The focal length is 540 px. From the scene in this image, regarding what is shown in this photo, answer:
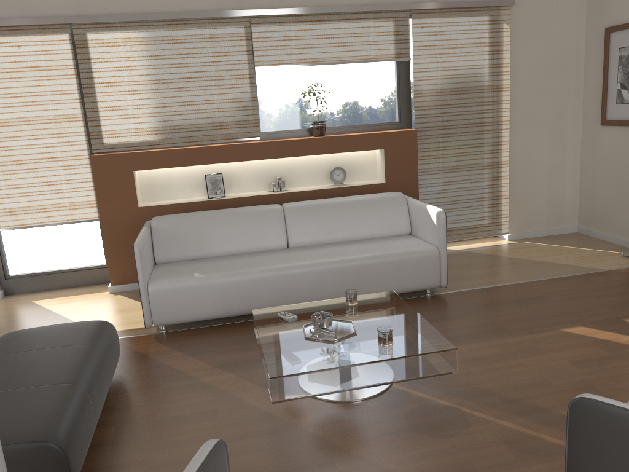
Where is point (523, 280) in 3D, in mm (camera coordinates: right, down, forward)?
(1670, 357, 4362)

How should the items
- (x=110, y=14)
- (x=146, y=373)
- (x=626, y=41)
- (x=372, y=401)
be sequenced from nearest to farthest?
(x=372, y=401)
(x=146, y=373)
(x=110, y=14)
(x=626, y=41)

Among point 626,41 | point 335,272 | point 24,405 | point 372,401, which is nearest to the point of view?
point 24,405

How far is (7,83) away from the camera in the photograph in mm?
4397

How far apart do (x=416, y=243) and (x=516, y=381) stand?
161 centimetres

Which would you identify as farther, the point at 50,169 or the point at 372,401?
the point at 50,169

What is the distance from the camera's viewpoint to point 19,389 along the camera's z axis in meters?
2.38

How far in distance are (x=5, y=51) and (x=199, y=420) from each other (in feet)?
11.4

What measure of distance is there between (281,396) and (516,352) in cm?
149

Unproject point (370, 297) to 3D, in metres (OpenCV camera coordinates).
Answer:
(0.35, 0.38, 3.34)

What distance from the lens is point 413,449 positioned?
7.66ft

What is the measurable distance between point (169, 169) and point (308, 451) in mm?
3265

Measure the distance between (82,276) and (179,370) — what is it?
2315 millimetres

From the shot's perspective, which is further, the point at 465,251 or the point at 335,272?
the point at 465,251

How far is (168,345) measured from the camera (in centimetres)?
360

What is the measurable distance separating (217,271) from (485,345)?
1853mm

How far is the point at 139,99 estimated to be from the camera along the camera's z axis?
4.62m

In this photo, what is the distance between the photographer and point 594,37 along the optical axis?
5.19 metres

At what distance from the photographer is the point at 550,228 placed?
18.6ft

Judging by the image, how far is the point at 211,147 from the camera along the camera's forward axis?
15.5 ft

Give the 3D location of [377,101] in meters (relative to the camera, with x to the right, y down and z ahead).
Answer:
(0.61, -1.31, 5.29)

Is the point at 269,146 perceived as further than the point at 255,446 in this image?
Yes

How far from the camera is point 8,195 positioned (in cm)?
457
